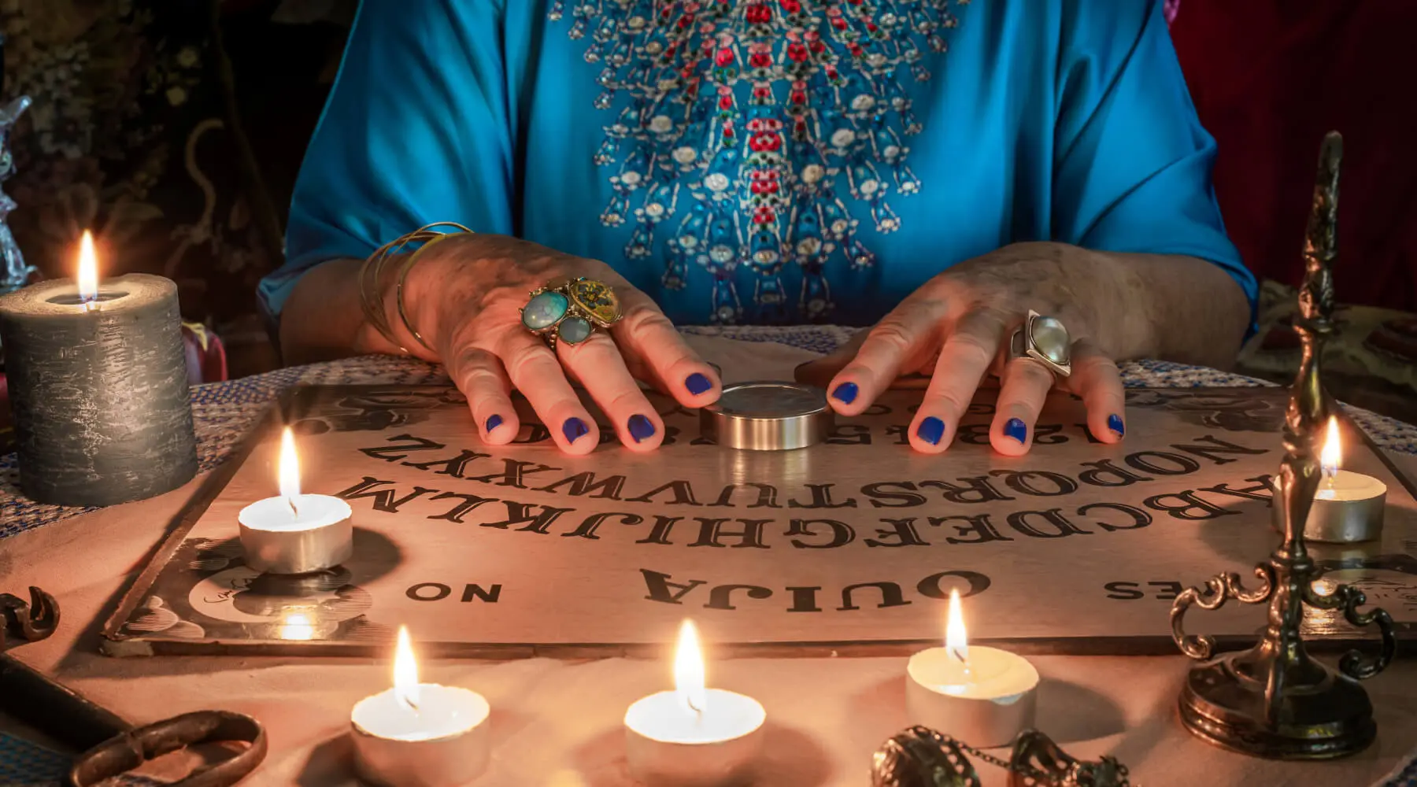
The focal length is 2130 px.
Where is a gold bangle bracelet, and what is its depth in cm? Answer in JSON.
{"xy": [407, 265], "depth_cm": 94.5}
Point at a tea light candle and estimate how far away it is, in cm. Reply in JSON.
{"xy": [971, 688], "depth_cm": 58.8}
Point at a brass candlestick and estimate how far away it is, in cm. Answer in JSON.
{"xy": [1281, 663], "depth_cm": 58.7}
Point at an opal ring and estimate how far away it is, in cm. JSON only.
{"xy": [570, 310], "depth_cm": 85.0}
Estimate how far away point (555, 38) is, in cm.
108.9
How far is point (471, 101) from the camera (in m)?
1.095
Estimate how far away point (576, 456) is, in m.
0.801
